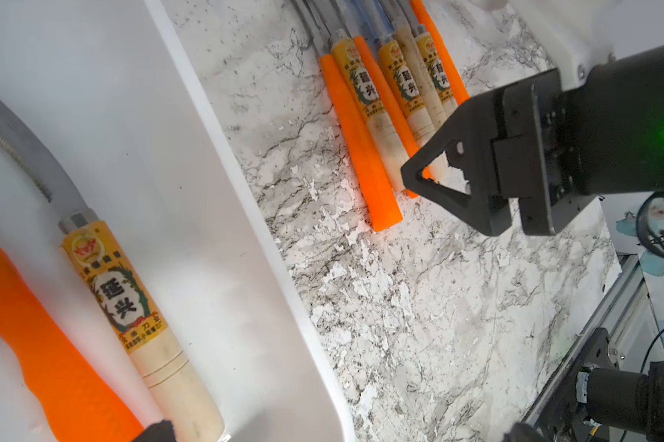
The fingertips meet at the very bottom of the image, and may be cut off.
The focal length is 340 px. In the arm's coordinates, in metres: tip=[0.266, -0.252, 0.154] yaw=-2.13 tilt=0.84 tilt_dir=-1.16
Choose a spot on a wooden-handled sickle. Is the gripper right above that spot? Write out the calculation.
Wooden-handled sickle: at (138, 319)
Spot straight below the gripper: (214, 370)
Error right in the picture ≈ -0.045 m
Error up in the picture ≈ 0.029 m
Picture right, in the arm's axes = (cos(yaw), sin(yaw)) = (cos(-2.13), sin(-2.13)) = (-0.531, -0.848)
Picture up, in the arm's axes = (-sin(yaw), cos(yaw)) = (0.848, -0.531)
Move = error right × picture right + error up × picture up = -0.045 × (-0.531, -0.848) + 0.029 × (0.848, -0.531) = (0.048, 0.023) m
Goal = tip + move = (0.266, -0.252) + (0.048, 0.023) = (0.314, -0.229) m
Length of the move = √(0.048² + 0.023²) = 0.053 m
Lined up (within 0.02 m)? 0.053 ≥ 0.02, so no
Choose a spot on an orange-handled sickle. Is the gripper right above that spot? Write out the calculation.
Orange-handled sickle: at (57, 355)
Spot straight below the gripper: (214, 370)
Error right in the picture ≈ -0.078 m
Error up in the picture ≈ 0.014 m
Picture right, in the arm's axes = (cos(yaw), sin(yaw)) = (cos(-2.13), sin(-2.13)) = (-0.531, -0.848)
Picture up, in the arm's axes = (-sin(yaw), cos(yaw)) = (0.848, -0.531)
Move = error right × picture right + error up × picture up = -0.078 × (-0.531, -0.848) + 0.014 × (0.848, -0.531) = (0.053, 0.059) m
Goal = tip + move = (0.266, -0.252) + (0.053, 0.059) = (0.319, -0.193) m
Length of the move = √(0.053² + 0.059²) = 0.079 m
Lined up (within 0.02 m)? 0.079 ≥ 0.02, so no
